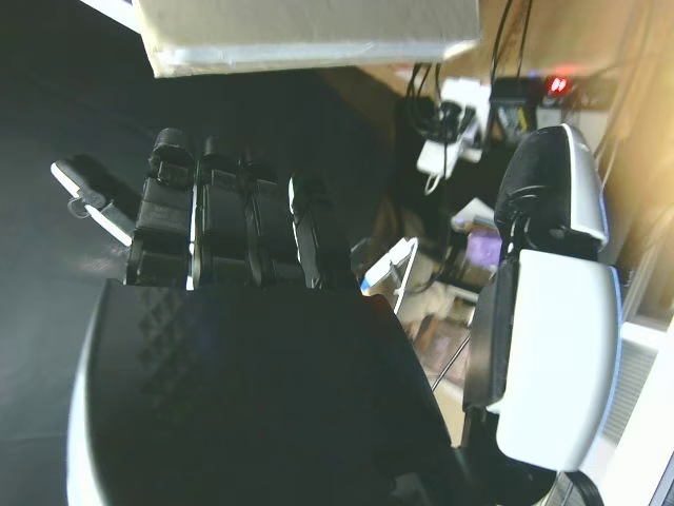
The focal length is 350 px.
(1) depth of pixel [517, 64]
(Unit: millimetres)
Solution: 534 mm
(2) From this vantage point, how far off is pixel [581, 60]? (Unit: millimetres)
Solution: 484 mm
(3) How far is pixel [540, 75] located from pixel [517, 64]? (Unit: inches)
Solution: 1.6 in
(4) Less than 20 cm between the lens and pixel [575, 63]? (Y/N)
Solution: N
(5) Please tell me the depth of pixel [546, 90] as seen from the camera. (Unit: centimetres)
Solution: 51.5 cm
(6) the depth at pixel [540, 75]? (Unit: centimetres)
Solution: 51.6 cm
